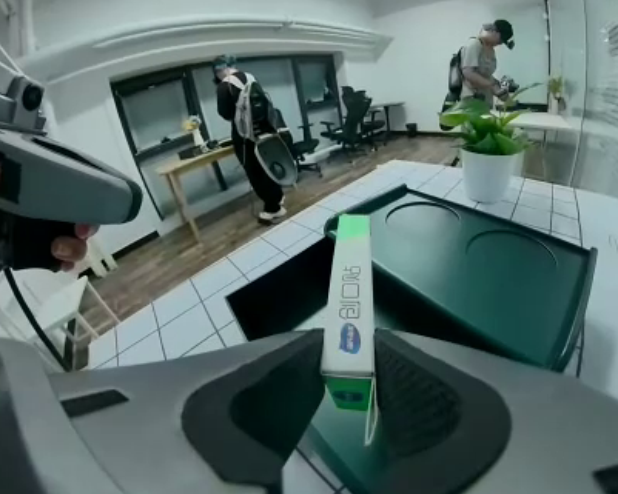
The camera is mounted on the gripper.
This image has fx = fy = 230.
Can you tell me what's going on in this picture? A gripper holds a slim white and green box above a dark green tray on a white tiled table, while two people wearing backpacks stand in the room behind.
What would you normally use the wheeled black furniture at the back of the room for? It's an office chair, used for sitting at a desk.
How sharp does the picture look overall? Slightly soft and grainy
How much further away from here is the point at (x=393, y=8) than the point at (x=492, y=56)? Around 1.55 meters
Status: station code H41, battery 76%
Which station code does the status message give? H41
